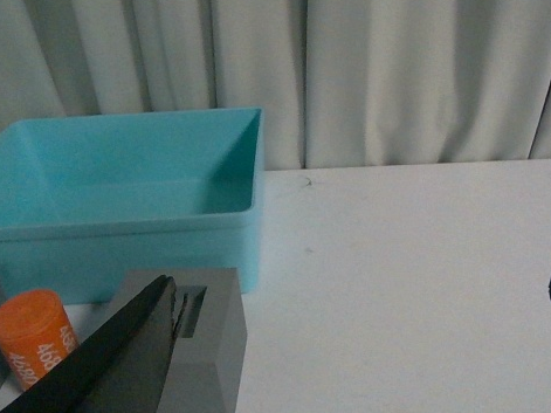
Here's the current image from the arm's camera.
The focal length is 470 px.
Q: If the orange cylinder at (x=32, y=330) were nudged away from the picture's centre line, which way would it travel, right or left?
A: Left
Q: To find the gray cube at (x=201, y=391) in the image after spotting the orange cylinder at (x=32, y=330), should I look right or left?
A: Right
